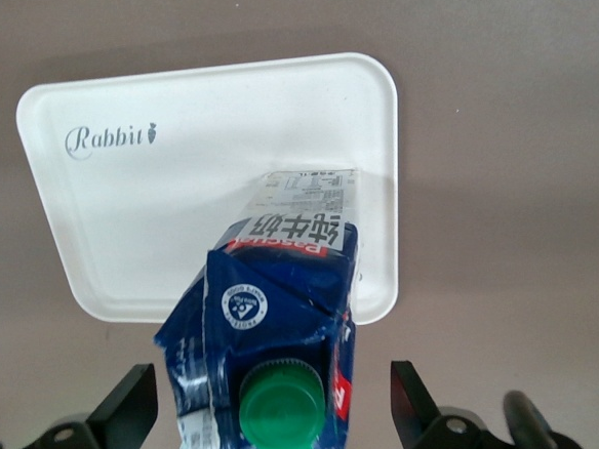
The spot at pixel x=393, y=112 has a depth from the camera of 28.4 cm.
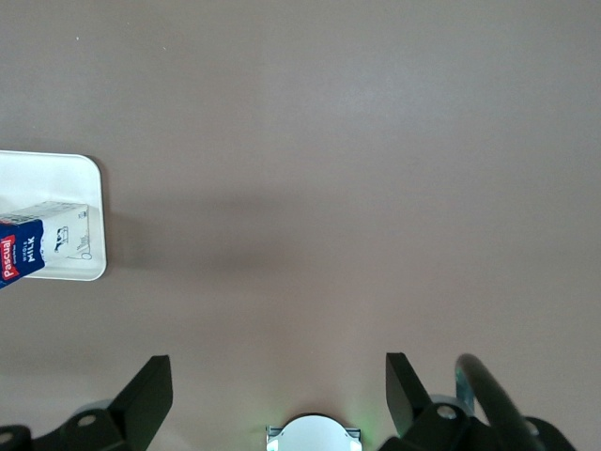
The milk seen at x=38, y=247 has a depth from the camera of 50.9 cm.
